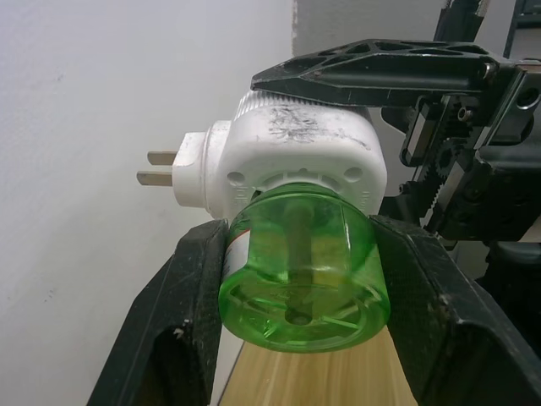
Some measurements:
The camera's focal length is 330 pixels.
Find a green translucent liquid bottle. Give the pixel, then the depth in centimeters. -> 303,271, 7 cm
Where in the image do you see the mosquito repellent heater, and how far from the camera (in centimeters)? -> 297,145, 9 cm
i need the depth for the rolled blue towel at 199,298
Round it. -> not in the image
